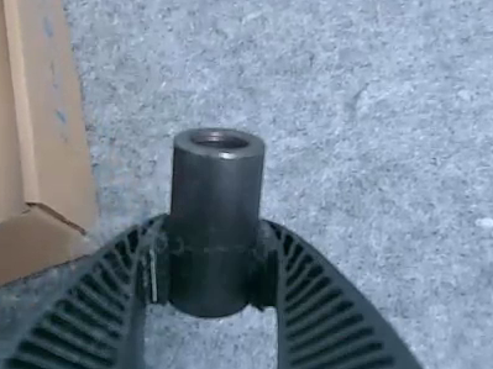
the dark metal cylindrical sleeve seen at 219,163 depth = 112mm
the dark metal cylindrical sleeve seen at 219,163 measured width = 20mm
